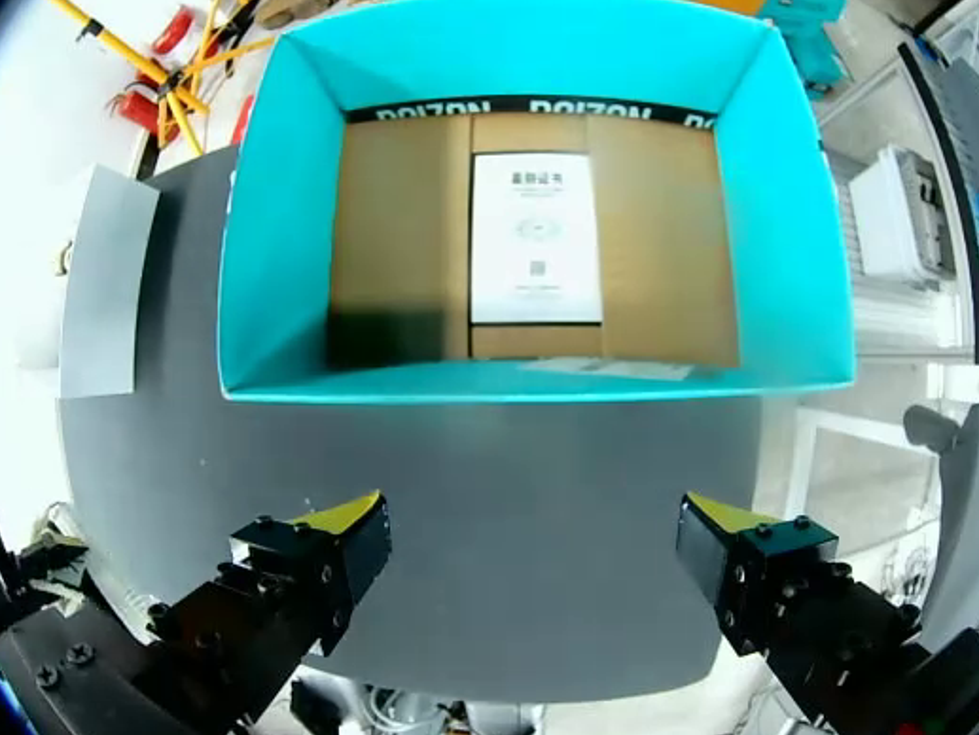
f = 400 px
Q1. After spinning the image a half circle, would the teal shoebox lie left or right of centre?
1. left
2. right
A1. 2. right

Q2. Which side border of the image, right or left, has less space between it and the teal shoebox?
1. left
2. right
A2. 1. left

